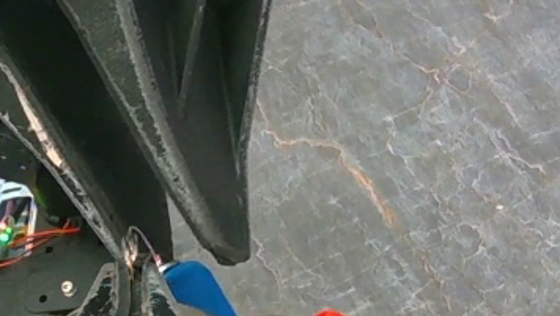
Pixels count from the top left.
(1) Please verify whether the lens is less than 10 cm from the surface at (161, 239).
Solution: no
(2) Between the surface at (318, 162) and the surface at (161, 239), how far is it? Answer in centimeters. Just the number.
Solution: 32.6
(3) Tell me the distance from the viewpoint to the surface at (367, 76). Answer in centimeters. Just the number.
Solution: 53.8
